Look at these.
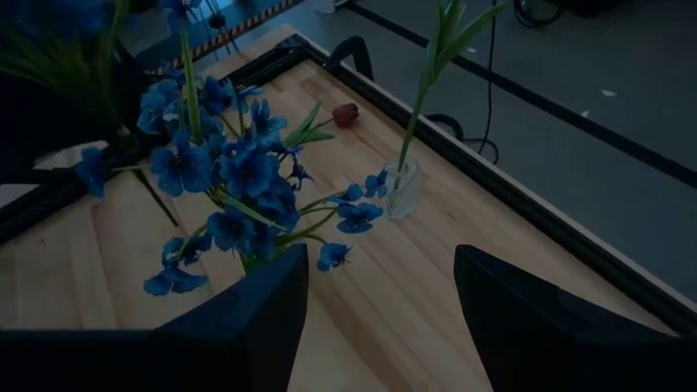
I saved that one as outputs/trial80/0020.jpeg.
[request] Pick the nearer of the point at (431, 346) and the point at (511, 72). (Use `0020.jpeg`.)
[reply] the point at (431, 346)
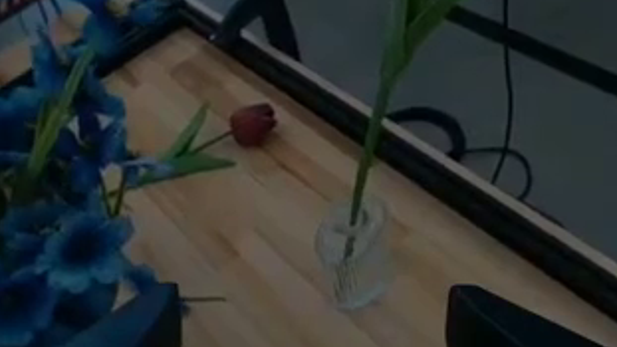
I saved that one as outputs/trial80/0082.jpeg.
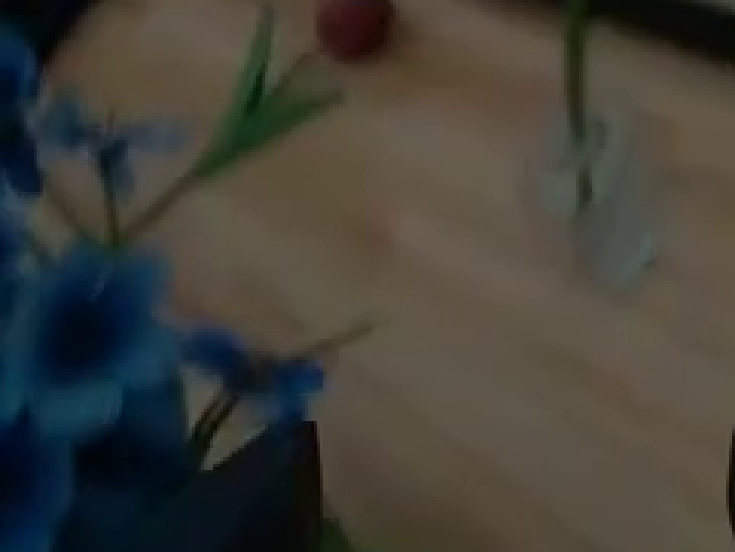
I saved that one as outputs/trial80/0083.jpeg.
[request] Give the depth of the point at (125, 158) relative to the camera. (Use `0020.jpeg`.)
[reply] 0.685 m
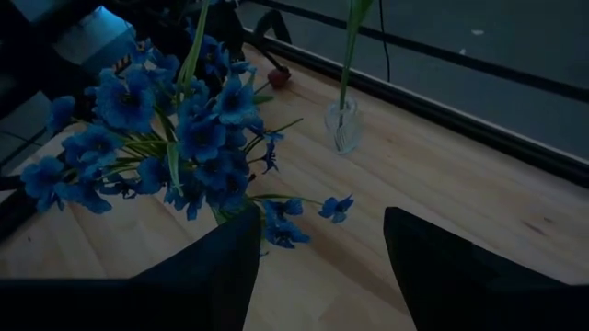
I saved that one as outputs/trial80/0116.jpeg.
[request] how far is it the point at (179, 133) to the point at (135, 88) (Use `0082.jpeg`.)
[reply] 0.112 m
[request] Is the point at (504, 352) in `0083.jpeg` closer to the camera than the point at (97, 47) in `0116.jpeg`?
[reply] yep
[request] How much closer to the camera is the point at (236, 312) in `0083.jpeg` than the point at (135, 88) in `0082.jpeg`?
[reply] 0.215 m
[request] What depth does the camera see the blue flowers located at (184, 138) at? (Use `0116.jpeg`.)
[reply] 0.203 m
